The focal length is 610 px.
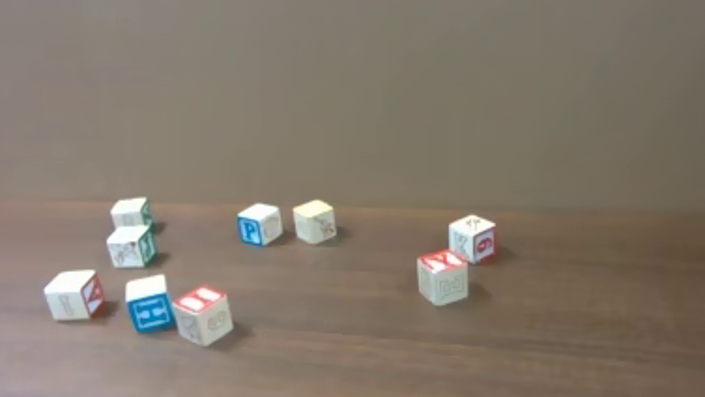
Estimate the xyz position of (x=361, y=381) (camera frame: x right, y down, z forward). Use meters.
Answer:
(0.007, 0.120, 0.395)

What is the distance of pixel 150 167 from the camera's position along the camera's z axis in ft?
2.380

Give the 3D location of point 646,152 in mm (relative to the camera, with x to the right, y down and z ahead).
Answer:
(285, -44, 570)

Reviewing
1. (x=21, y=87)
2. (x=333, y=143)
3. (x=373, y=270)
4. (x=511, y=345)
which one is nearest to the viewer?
(x=511, y=345)

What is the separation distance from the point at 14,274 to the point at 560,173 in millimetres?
540

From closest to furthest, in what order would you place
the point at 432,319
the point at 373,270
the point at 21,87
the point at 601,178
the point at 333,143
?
the point at 432,319 → the point at 373,270 → the point at 601,178 → the point at 333,143 → the point at 21,87

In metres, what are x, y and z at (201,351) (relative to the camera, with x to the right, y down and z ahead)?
(-0.109, 0.111, 0.447)

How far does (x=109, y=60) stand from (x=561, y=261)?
51.6 cm

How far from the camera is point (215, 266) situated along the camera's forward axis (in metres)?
0.569

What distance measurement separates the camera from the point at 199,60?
25.70 inches

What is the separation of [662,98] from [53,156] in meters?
0.680

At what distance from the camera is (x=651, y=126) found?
22.01 inches

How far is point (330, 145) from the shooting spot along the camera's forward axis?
652mm

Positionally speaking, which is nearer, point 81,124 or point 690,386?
point 690,386

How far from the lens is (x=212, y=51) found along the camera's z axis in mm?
644

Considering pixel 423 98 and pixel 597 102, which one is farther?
pixel 423 98

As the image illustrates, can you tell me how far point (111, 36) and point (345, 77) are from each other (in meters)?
0.259

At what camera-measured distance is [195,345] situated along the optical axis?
45.3cm

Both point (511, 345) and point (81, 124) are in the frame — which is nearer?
point (511, 345)

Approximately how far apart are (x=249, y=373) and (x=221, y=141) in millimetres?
335

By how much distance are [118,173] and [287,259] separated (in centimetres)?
29.0

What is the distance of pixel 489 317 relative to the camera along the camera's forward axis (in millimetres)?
445

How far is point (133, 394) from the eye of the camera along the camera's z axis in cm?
41.0
